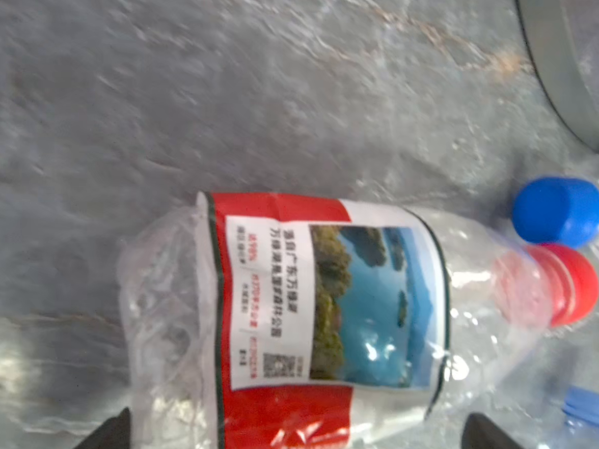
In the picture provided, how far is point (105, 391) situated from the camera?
0.10m

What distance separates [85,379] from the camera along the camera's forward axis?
10.3cm

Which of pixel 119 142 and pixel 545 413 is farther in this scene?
pixel 545 413

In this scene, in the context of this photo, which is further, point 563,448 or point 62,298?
point 563,448

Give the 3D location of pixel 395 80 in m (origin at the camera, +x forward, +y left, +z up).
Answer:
(0.142, -0.038, 0.054)

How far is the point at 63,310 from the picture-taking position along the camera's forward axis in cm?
9.9

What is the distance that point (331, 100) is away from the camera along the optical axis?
130 millimetres

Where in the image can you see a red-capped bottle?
(322, 312)

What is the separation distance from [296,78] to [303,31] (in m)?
0.01

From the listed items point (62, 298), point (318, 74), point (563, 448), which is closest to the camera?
point (62, 298)

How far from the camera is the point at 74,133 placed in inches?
3.83

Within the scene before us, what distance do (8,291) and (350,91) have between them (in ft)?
0.41

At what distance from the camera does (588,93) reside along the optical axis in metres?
0.17

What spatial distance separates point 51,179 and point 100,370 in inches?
2.20

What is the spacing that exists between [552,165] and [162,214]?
0.20 meters

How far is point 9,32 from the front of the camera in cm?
9.0

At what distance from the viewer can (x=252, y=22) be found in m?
0.12

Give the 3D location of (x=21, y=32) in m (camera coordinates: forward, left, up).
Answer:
(0.091, 0.074, 0.047)
